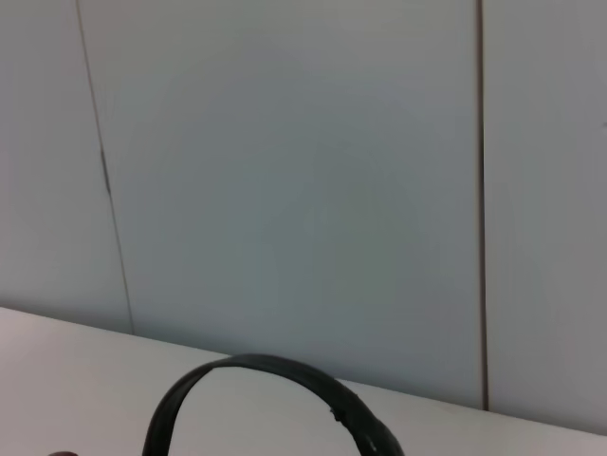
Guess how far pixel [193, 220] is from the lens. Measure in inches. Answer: Pixel [193, 220] sits about 22.6 in away.
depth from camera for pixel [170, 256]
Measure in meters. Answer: About 0.606 m.
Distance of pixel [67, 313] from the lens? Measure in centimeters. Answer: About 72.6 cm from the camera.
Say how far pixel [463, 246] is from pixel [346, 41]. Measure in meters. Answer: Roughly 0.178 m.
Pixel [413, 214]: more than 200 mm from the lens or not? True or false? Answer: True
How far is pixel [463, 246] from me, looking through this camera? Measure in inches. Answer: Approximately 17.0 in.
